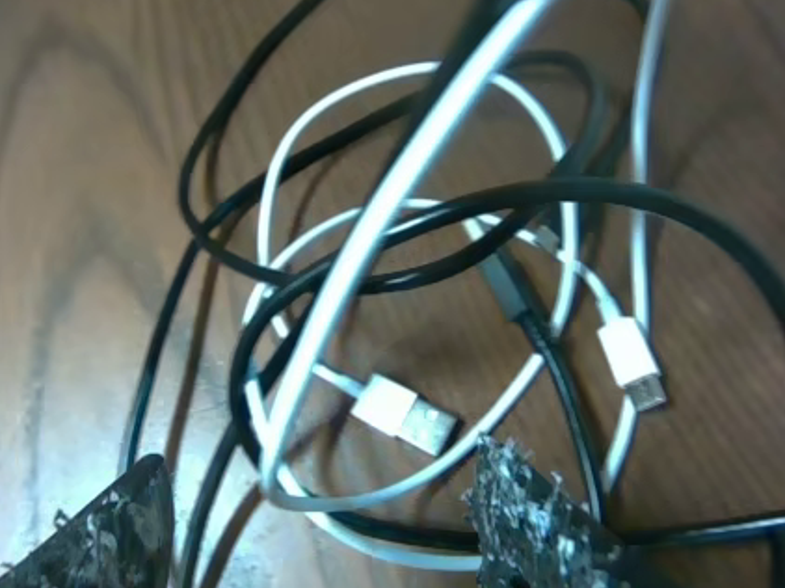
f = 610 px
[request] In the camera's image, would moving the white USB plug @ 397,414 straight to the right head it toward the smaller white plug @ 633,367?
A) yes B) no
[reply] A
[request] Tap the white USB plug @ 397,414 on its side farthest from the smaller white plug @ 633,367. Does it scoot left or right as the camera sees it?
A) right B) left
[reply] A
